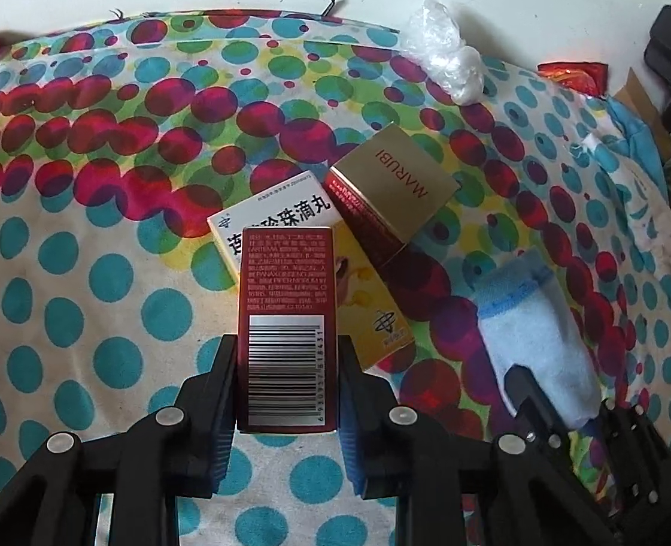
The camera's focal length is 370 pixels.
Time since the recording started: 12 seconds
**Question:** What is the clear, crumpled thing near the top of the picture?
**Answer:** A bunched-up piece of plastic

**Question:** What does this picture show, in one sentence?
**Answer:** A black gripper holds a box above a colourful dotted cloth, with other boxes, a light blue cloth item and crumpled plastic lying around.

**Question:** Identify whichever of the narrow red box at (287,319) and the yellow box at (379,319) lies farther from the camera. Tell me briefly.
**Answer:** The yellow box, by depth.

**Question:** camera to the gold MARUBI box at (393,187) distance pls
Tell me briefly.
**Answer:** Around 14.6 cm.

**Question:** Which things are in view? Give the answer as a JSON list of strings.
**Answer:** ["red box with a barcode", "gold and red box", "yellow and white box", "light blue cloth item", "crumpled clear plastic", "red packet", "dotted cloth", "black gripper"]

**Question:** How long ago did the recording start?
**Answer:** 12 seconds

